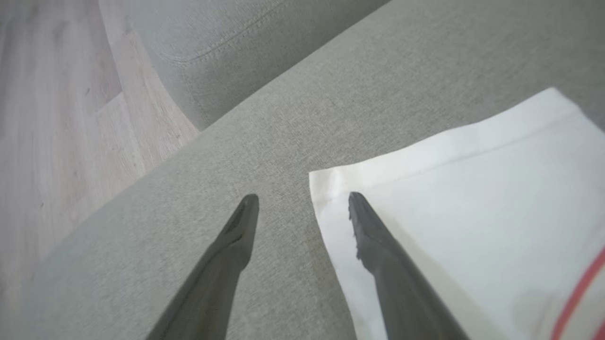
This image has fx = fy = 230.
Is the point at (141, 58) nearer the camera than the point at (228, 209) is?
1. Yes
2. No
2
How much is the distance from the point at (232, 167) to the point at (400, 291)?
1. 130 mm
2. 67 mm
1
Find out if the point at (352, 319) is farther than 70 mm from the camera
1. Yes
2. No
1
